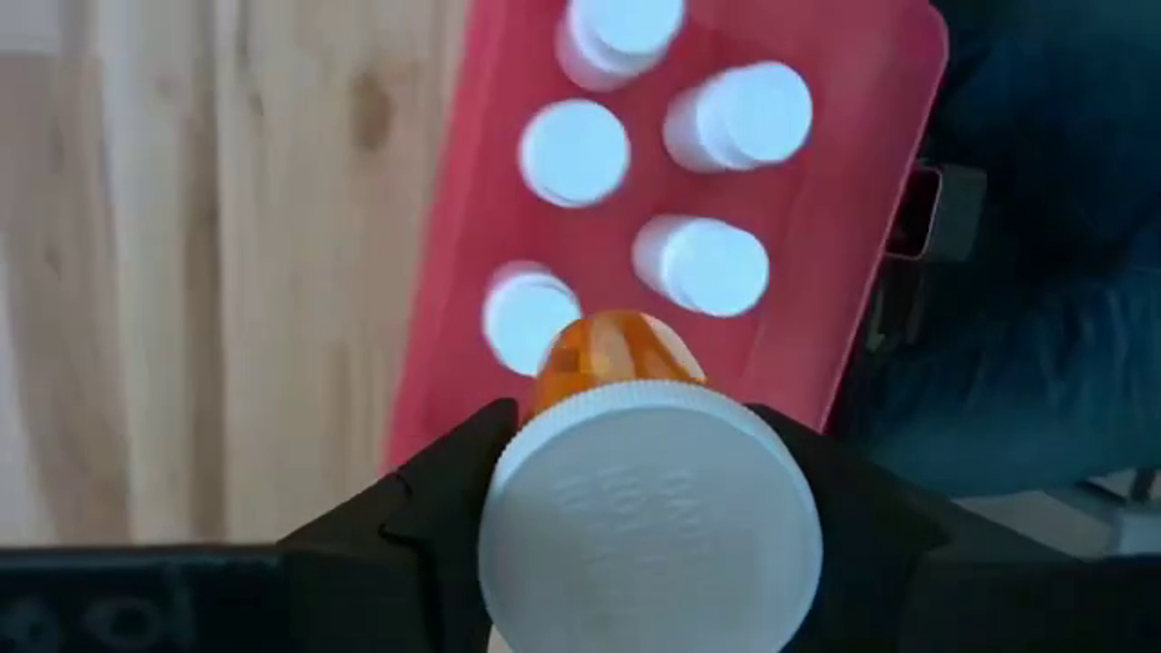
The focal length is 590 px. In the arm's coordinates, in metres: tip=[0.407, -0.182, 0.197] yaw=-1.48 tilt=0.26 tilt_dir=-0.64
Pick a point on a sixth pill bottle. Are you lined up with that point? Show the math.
Sixth pill bottle: at (634, 526)
Going straight down, the gripper lands at: (638, 433)
Gap right in the image ≈ -0.011 m
Gap up in the image ≈ 0.002 m
Image right, in the arm's axes = (cos(yaw), sin(yaw)) = (cos(-1.48), sin(-1.48)) = (0.091, -0.996)
Image up, in the arm's axes = (-sin(yaw), cos(yaw)) = (0.996, 0.091)
Move = gap right × image right + gap up × image up = -0.011 × (0.091, -0.996) + 0.002 × (0.996, 0.091) = (0.001, 0.011) m
Target = tip + move = (0.407, -0.182) + (0.001, 0.011) = (0.408, -0.171) m
Length of the move = √(0.001² + 0.011²) = 0.011 m
Lined up (within 0.02 m)? 0.011 < 0.02, so yes
